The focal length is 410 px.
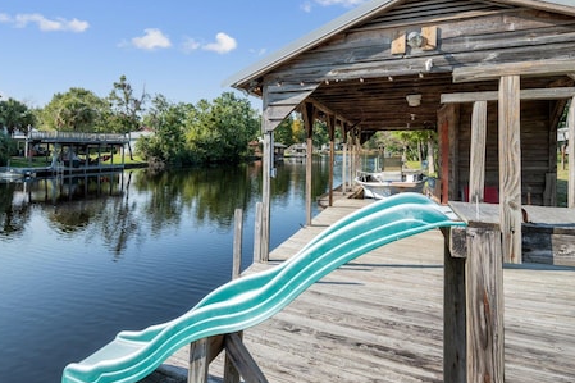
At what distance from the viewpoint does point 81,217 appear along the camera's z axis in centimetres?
1903

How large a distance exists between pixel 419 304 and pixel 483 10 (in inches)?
171

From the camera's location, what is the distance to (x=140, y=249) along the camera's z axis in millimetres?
13640

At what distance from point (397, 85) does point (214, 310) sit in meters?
8.09

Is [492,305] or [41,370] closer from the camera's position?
[492,305]

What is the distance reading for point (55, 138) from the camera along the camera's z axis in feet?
123

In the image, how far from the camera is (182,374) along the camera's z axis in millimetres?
3931

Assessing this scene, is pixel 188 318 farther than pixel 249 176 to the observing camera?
No

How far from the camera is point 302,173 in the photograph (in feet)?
165

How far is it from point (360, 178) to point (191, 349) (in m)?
17.9

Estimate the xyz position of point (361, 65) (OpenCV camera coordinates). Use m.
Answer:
(1.22, -2.11, 7.08)

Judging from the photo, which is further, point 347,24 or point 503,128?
point 347,24

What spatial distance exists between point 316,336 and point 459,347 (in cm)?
211

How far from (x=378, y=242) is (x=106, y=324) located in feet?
22.9

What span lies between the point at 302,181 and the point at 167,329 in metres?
37.2

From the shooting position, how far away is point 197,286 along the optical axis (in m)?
10.1

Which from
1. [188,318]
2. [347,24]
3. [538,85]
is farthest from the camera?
[538,85]

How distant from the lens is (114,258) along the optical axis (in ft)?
40.8

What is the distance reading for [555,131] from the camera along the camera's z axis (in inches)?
405

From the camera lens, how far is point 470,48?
648cm

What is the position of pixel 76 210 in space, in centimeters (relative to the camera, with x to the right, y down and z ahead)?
(-1107, 101, 2071)

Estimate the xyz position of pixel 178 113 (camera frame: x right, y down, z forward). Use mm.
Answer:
(-16380, -11708, 60633)

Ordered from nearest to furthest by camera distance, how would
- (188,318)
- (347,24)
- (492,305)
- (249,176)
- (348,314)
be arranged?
1. (492,305)
2. (188,318)
3. (348,314)
4. (347,24)
5. (249,176)
